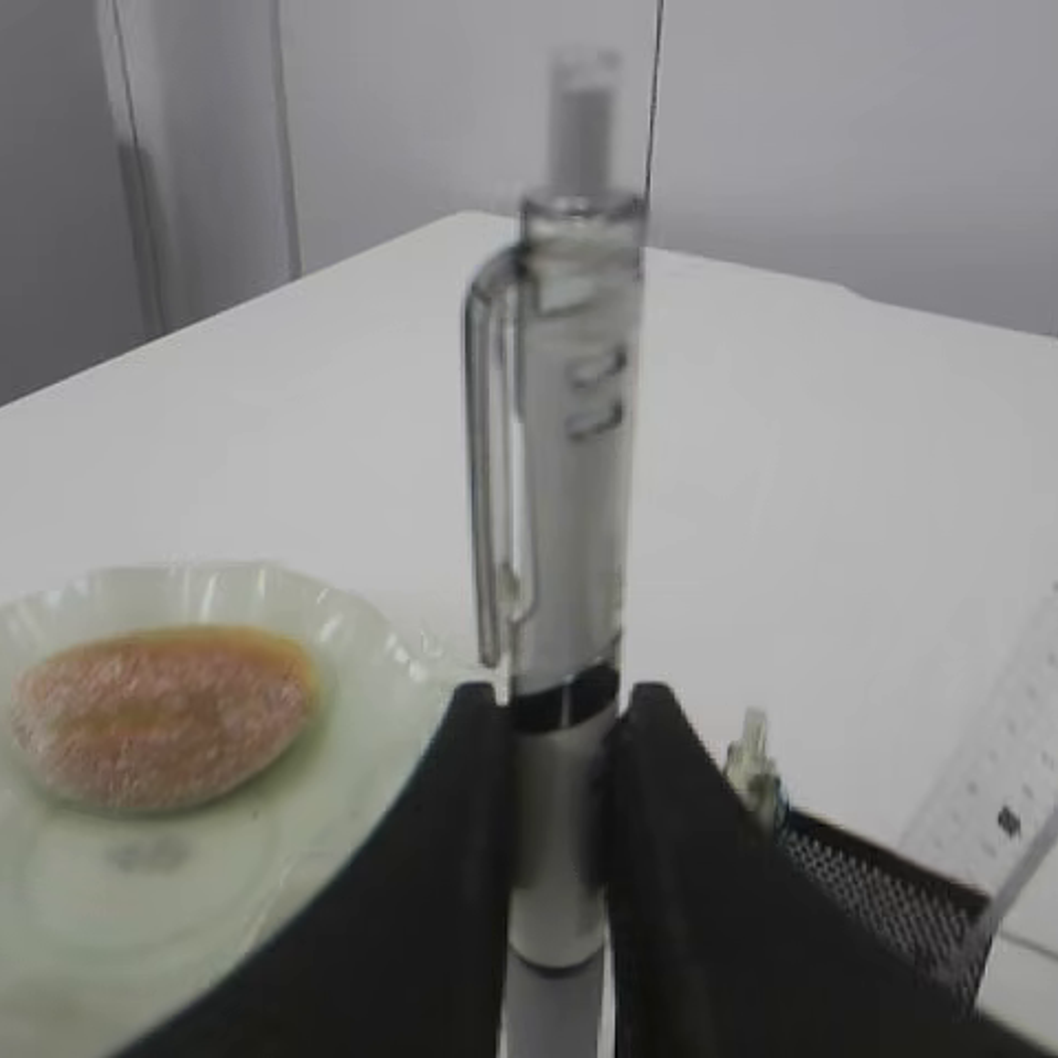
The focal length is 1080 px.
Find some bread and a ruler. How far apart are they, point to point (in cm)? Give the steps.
Bread: pixel (164, 715), depth ≈ 41.8 cm
Ruler: pixel (1039, 750), depth ≈ 24.9 cm
Offset across the image ≈ 26.4 cm
Depth offset = 41.8 − 24.9 = 16.9 cm
Total distance = √(offset across the image² + depth offset²) = √(26.4² + 16.9²) = 31.3 cm
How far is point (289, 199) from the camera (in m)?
1.282
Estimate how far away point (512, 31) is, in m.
1.041
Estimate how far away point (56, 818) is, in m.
0.432
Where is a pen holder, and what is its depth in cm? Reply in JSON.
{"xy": [891, 898], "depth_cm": 29.3}
